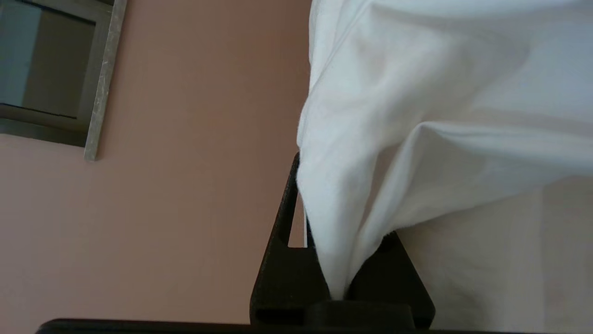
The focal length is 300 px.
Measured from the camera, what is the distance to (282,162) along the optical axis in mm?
1415

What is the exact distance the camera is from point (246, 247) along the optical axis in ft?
4.59

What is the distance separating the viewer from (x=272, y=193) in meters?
1.41

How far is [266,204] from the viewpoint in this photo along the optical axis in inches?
55.75
